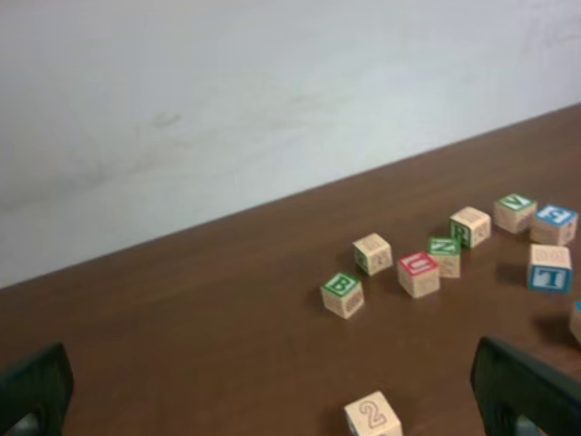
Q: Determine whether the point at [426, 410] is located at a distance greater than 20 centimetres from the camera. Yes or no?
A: yes
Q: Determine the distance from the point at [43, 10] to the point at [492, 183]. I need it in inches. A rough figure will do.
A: approx 24 inches
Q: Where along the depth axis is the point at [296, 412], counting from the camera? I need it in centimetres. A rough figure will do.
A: It's about 35 centimetres away.
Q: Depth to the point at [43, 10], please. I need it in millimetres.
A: I'd estimate 463 millimetres.
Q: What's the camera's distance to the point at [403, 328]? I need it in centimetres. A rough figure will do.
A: Looks like 39 centimetres.
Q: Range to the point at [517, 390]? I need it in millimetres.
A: The depth is 80 millimetres.
